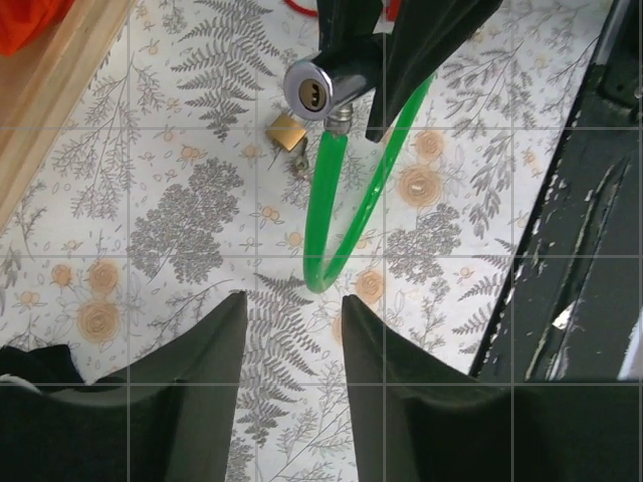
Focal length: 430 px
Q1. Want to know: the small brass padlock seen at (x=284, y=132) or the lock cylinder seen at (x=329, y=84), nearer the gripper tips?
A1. The lock cylinder

